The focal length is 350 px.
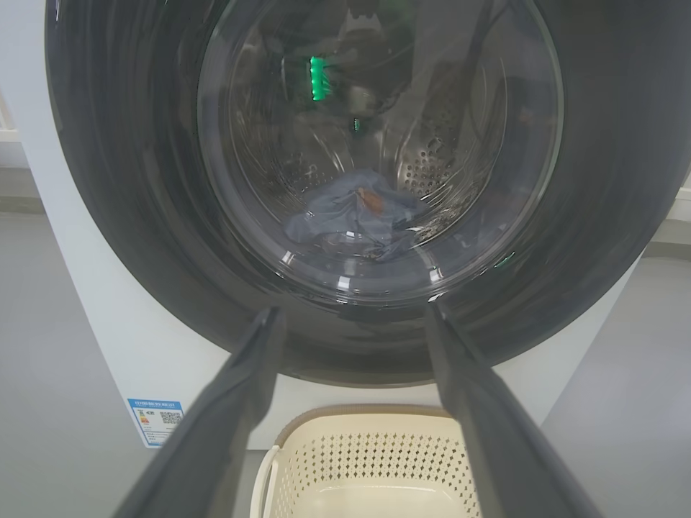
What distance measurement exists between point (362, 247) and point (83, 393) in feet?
1.907

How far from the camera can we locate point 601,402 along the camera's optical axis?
25.78 inches

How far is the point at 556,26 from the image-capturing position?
0.788ft

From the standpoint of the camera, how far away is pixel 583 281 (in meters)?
0.314

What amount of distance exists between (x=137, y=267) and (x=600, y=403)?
826 millimetres

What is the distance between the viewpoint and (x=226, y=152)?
327 millimetres

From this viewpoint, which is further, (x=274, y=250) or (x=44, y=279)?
(x=44, y=279)

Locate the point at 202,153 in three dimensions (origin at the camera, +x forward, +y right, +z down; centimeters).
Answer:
(31.9, -12.5, -9.3)

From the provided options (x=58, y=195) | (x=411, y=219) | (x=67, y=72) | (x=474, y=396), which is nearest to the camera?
(x=474, y=396)

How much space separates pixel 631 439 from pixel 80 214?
89.1cm

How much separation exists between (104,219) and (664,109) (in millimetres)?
449

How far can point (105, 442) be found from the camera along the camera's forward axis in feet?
1.776

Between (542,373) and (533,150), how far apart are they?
0.304 meters

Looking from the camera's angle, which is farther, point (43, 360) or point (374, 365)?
point (43, 360)

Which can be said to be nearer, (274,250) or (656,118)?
(656,118)

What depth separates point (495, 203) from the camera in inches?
13.89

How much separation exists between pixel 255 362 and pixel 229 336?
0.296 meters

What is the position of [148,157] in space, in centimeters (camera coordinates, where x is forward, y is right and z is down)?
(29.4, -15.9, -8.2)

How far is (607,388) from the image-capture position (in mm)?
690

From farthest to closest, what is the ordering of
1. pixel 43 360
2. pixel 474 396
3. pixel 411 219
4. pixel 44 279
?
pixel 44 279
pixel 43 360
pixel 411 219
pixel 474 396

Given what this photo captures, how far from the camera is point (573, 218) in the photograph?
300mm

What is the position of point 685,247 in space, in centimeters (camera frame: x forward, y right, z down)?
(123.4, 131.2, -4.9)

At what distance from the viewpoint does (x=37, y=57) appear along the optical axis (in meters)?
0.266
